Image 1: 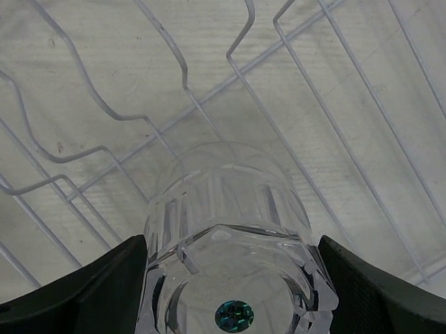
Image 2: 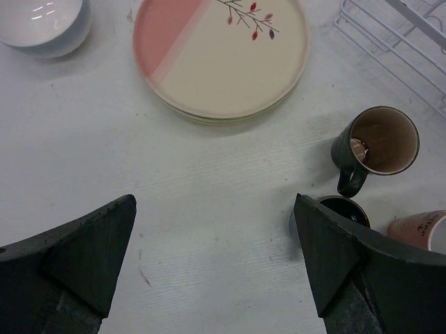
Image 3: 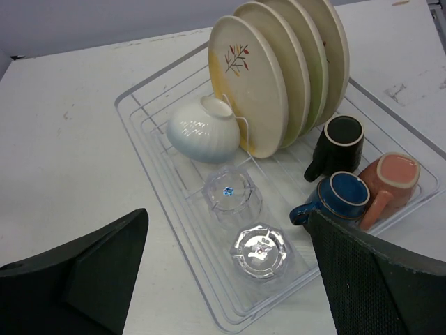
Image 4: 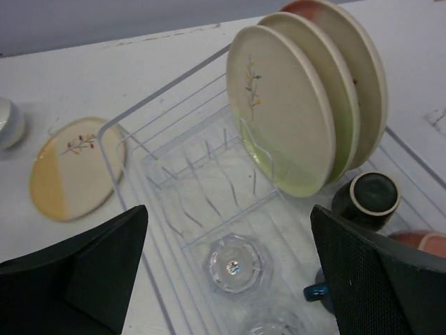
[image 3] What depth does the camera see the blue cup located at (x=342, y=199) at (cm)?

31.9 cm

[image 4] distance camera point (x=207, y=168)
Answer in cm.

46.0 cm

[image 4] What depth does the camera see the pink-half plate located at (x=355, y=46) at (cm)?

24.9 cm

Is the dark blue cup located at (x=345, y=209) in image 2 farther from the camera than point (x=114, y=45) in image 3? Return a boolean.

false

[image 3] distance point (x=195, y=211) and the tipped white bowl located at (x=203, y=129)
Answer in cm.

14.8 cm

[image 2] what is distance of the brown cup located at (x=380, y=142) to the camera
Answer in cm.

30.9 cm

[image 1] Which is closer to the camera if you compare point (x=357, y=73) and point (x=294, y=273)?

point (x=294, y=273)

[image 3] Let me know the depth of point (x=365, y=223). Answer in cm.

33.5 cm

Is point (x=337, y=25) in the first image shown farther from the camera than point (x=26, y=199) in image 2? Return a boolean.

false

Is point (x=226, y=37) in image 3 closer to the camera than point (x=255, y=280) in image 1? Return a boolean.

false

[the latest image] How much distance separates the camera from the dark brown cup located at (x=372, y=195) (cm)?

28.5 cm

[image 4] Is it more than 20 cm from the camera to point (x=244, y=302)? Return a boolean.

true

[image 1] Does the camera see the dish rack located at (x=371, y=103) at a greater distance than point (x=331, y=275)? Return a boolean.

true

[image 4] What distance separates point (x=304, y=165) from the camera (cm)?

31.2 cm

